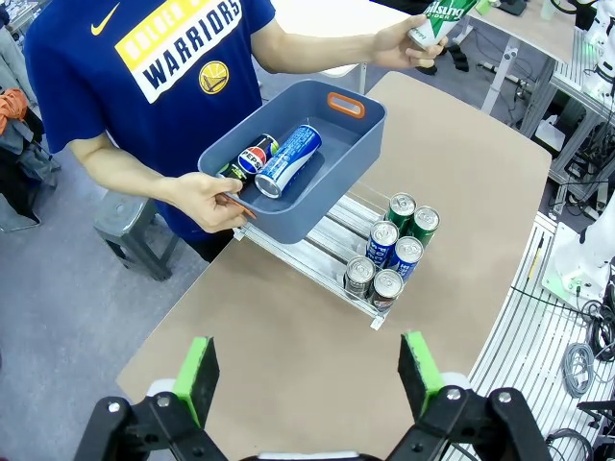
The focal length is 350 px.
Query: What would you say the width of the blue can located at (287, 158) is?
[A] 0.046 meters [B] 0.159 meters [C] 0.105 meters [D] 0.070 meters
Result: [A] 0.046 meters
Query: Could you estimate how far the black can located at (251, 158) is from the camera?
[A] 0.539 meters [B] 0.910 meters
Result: [A] 0.539 meters
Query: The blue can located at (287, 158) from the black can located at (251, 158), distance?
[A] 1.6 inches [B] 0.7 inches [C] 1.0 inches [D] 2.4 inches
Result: [D] 2.4 inches
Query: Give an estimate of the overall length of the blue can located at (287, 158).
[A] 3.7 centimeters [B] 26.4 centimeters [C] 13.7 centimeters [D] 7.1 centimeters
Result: [C] 13.7 centimeters
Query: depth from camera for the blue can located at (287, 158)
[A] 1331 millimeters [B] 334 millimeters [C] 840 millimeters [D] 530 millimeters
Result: [D] 530 millimeters
